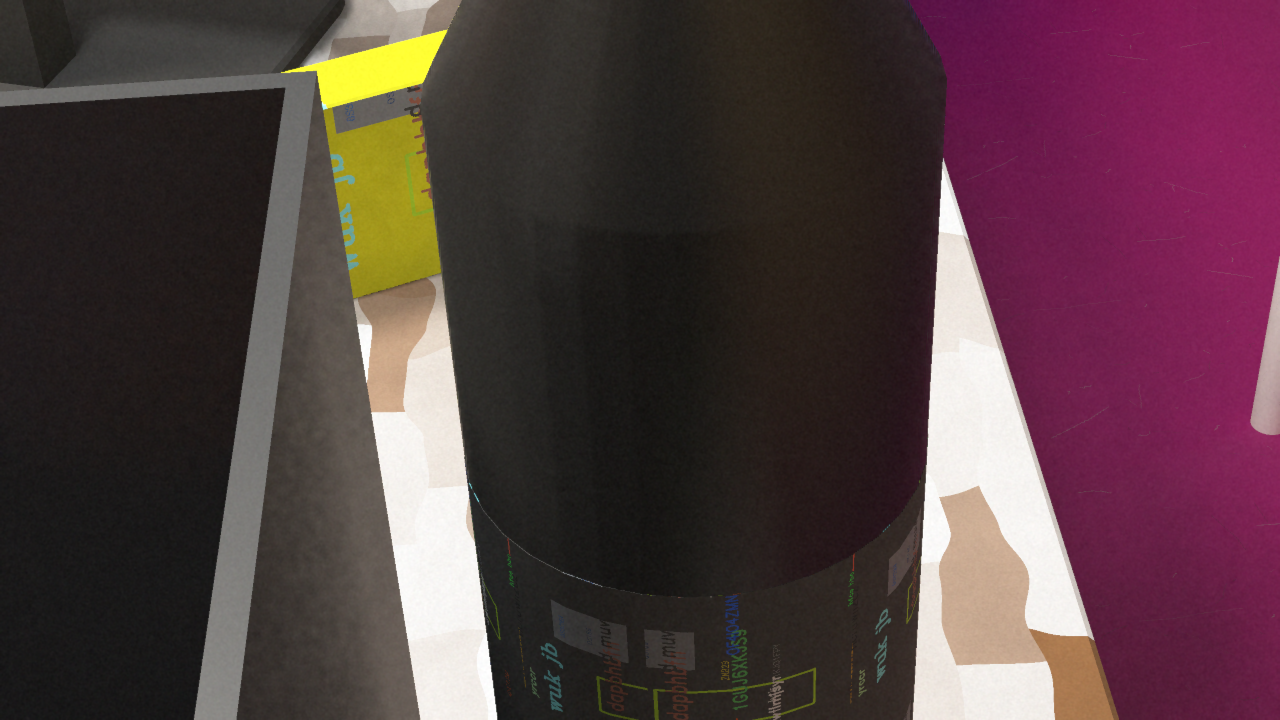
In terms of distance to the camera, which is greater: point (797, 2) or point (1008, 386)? point (1008, 386)
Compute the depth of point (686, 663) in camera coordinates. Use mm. 377
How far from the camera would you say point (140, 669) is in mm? 469
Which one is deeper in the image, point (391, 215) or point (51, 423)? point (391, 215)
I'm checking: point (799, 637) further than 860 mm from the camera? No
